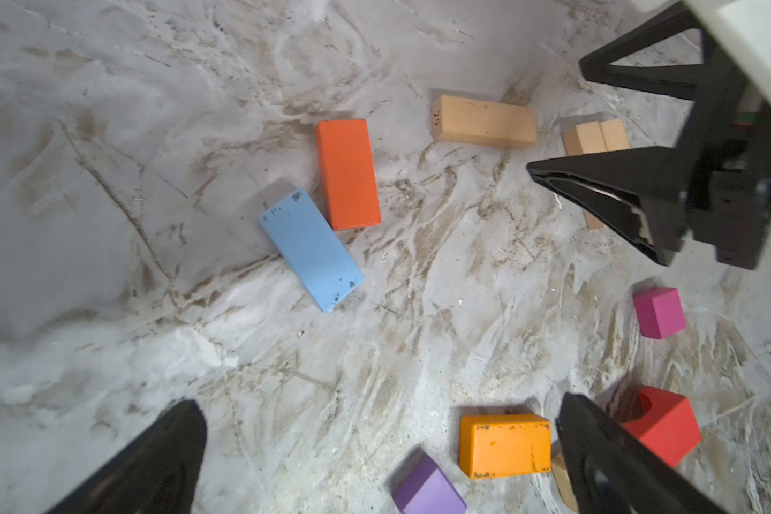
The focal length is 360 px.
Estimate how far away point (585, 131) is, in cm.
27.6
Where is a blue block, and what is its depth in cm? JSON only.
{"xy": [295, 224], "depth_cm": 19.8}
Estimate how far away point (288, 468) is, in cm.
19.4
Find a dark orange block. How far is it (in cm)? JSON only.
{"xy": [666, 430], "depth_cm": 24.2}
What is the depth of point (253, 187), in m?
0.208
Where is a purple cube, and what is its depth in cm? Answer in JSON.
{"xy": [659, 304], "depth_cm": 27.4}
